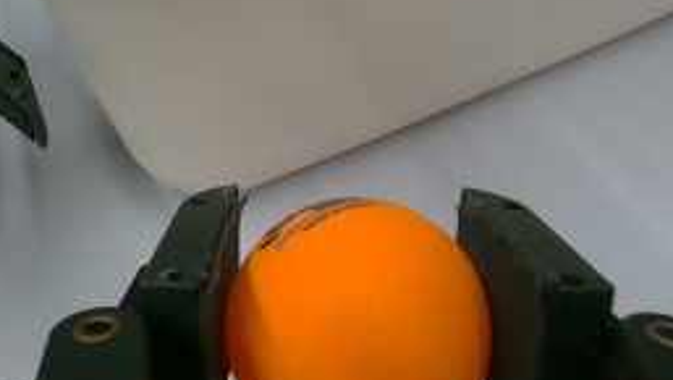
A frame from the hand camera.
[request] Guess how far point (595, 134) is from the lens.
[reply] 20.7 cm
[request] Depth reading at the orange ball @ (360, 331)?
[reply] 6.6 cm
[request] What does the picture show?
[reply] An orange ball with dark printed markings sits between two dark gripper jaws, near a pale, round-cornered object on a white surface.
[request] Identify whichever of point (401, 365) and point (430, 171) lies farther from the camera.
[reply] point (430, 171)
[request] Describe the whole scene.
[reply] Two dark gripper jaws are on either side of a smooth orange ball with dark printing on it. Behind it, a large off-white object with a rounded corner rests on or above a plain whitish surface. Part of another dark piece shows at the left edge.
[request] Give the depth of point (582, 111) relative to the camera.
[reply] 21.4 cm
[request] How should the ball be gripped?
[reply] Close the jaws gently and evenly on opposite sides so it doesn't slip or get dented.
